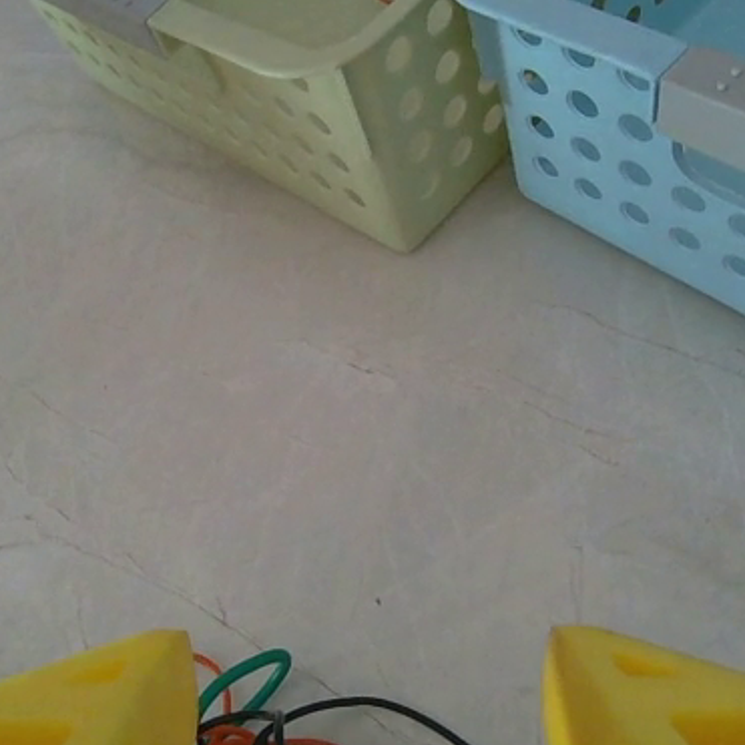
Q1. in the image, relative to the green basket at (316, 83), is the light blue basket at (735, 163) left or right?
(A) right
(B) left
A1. (A)

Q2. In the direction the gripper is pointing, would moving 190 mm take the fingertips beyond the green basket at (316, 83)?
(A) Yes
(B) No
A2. (A)

